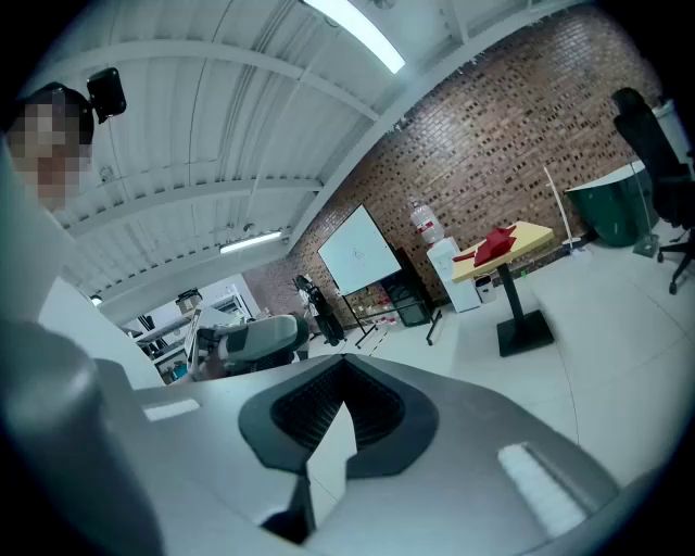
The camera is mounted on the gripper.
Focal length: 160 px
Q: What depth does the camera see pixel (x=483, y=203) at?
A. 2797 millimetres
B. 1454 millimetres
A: B
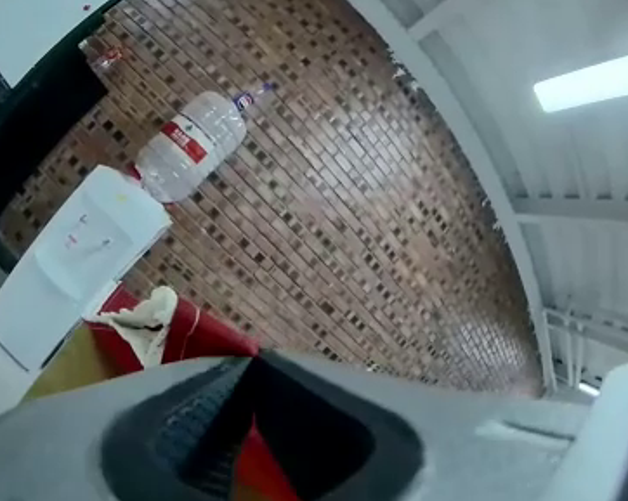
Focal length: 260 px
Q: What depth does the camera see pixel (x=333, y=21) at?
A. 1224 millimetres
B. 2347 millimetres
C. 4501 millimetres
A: A
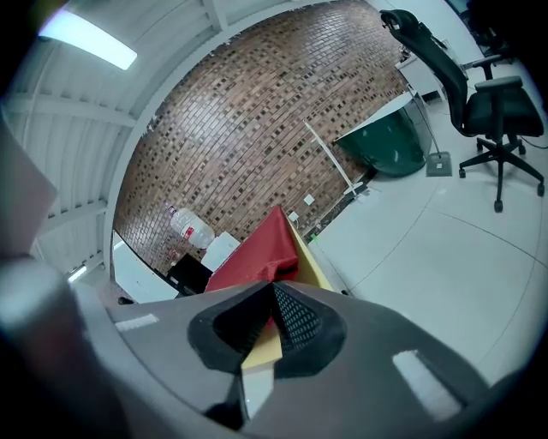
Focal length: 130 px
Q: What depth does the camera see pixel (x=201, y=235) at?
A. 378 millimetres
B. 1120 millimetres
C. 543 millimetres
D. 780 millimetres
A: B
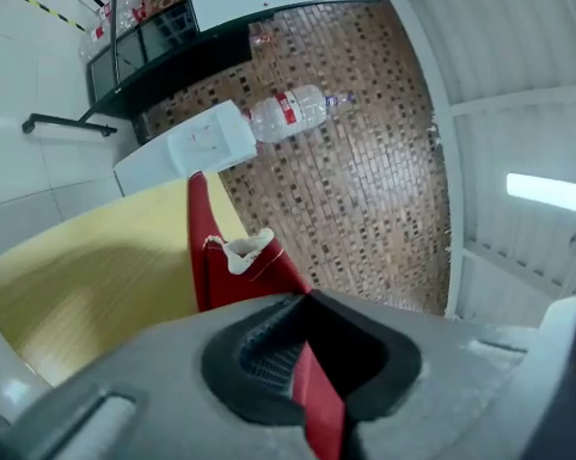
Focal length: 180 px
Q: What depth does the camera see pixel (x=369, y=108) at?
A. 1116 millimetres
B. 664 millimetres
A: A
